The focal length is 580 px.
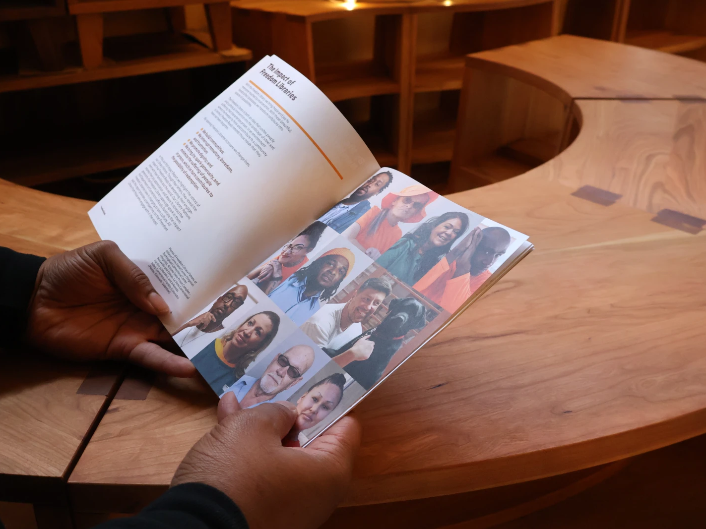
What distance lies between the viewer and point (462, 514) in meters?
0.85

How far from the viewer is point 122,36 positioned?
2.13 m

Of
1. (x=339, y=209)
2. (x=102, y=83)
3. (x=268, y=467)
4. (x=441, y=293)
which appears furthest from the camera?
(x=102, y=83)

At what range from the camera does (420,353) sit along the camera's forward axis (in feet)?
2.04

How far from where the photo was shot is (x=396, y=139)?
236 cm

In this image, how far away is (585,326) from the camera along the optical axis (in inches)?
25.4

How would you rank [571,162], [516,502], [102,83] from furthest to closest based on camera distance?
1. [102,83]
2. [571,162]
3. [516,502]

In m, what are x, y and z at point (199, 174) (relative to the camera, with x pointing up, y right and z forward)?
(0.10, -0.17, 0.65)

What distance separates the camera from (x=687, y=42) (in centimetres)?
268

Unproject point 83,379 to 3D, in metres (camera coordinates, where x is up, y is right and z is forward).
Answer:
(-0.11, -0.27, 0.58)

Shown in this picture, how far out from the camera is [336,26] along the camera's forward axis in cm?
253

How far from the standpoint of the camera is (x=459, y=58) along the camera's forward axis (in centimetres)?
262

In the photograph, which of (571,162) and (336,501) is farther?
(571,162)

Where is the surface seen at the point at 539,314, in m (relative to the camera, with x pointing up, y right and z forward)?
(-0.06, 0.21, 0.67)

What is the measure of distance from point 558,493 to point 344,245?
1.86 ft

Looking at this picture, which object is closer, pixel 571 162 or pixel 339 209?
pixel 339 209

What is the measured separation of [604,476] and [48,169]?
5.71ft

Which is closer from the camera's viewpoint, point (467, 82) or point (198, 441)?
point (198, 441)

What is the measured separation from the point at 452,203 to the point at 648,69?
1218mm

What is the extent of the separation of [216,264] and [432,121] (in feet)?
7.77

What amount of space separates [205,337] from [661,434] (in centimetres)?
44

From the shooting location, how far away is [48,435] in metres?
0.51

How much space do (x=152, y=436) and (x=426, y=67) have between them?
2.27 metres
